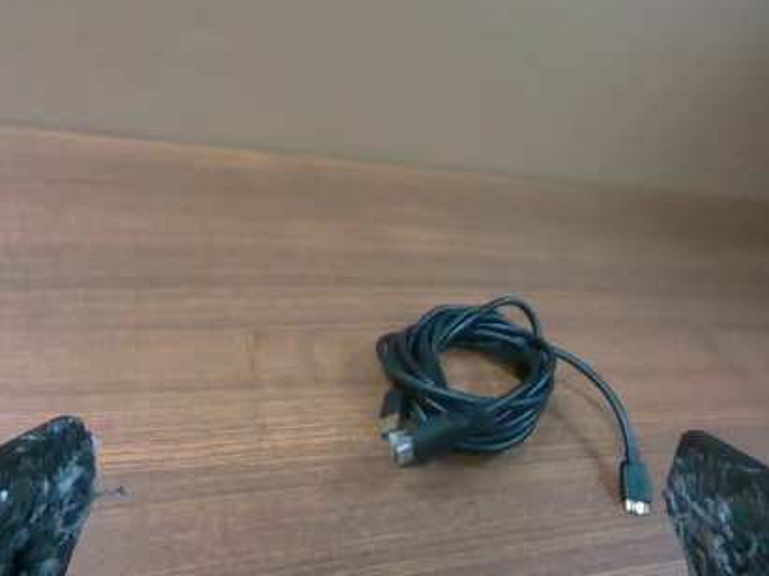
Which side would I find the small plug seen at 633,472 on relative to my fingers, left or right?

right

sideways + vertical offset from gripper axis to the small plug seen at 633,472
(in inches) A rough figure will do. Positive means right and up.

(5, -8)

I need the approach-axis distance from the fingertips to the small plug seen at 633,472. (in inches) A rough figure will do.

7

